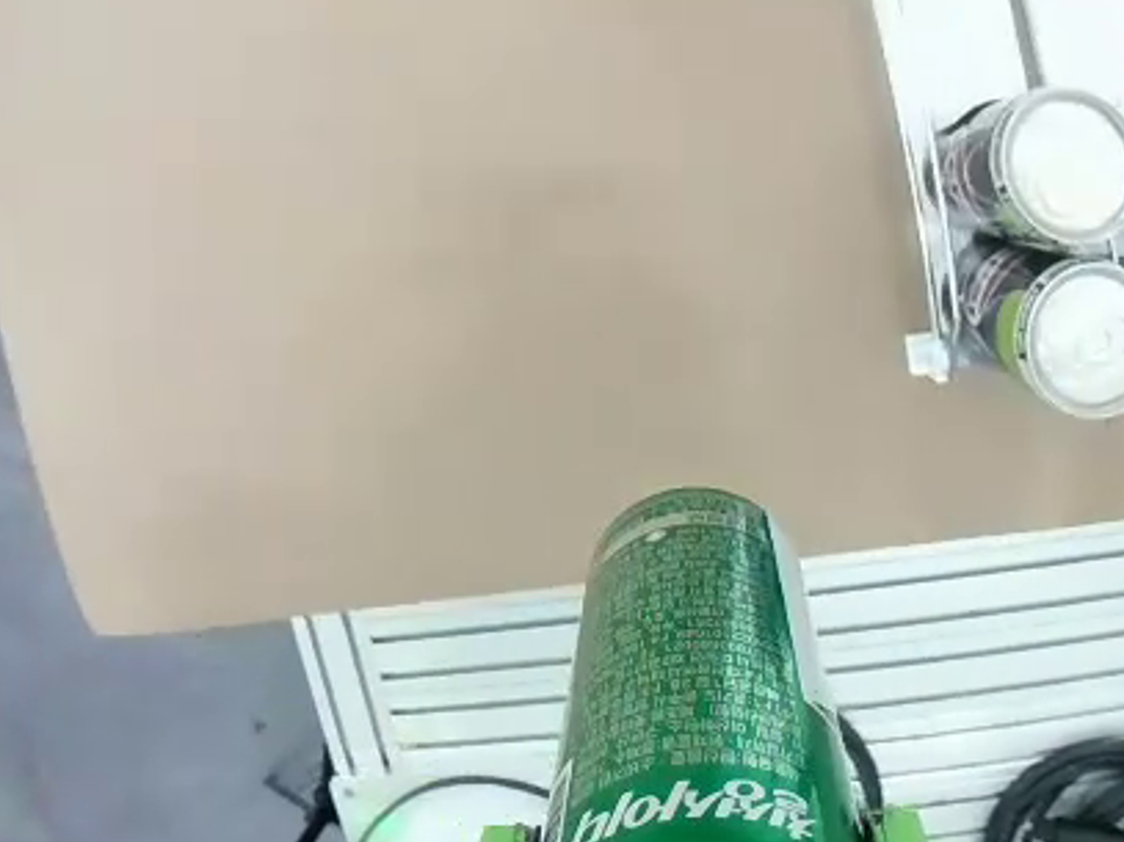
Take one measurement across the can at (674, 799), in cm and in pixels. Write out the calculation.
Real size ≈ 4.3 cm
Edges: (550, 799), (851, 799)
Size in pixels = 851 - 550 = 301 px
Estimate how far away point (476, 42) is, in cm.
43.4
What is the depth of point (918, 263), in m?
0.435
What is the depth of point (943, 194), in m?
0.376
